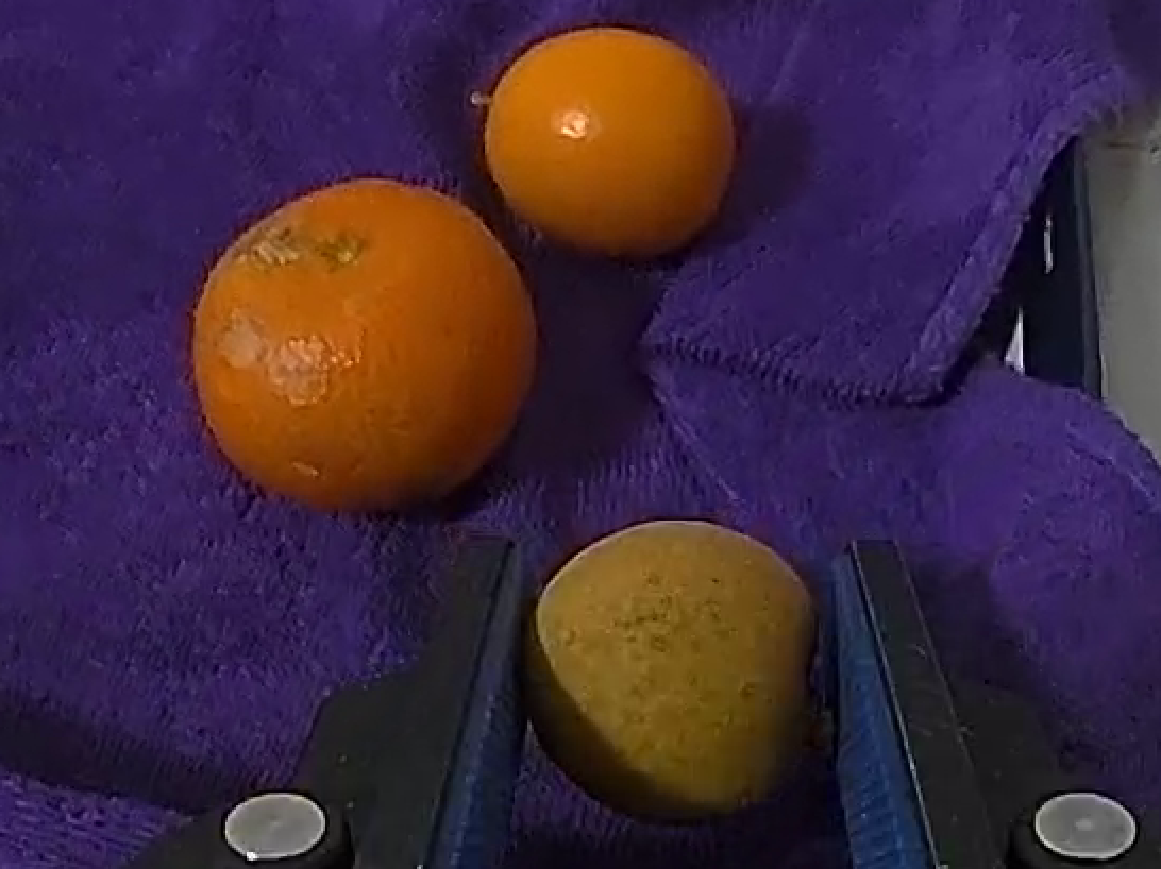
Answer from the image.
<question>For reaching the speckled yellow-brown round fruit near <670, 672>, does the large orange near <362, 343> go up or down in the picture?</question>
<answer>down</answer>
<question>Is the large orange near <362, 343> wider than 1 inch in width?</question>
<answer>yes</answer>
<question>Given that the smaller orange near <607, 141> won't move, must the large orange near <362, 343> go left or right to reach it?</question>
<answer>right</answer>
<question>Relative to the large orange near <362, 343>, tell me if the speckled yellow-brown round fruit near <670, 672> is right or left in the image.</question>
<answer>right</answer>
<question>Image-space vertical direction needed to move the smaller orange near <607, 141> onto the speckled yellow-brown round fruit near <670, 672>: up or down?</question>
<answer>down</answer>
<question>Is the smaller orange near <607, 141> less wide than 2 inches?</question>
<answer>yes</answer>
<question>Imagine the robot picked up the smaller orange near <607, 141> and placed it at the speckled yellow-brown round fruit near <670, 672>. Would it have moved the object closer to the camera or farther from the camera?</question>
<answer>closer</answer>
